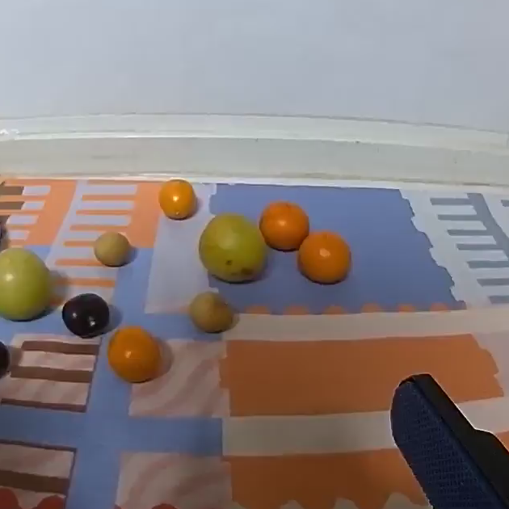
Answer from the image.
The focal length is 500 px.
A gripper sweeps horizontally across the image from the left edge to the right edge. Which does it pass first, the yellow-green fruit near (230, 246) or the dark fruit near (87, 313)?
=> The dark fruit
A person stands in front of the camera, facing it. Which of their hands, left or right, is farther from the dark fruit near (87, 313)?
=> Left
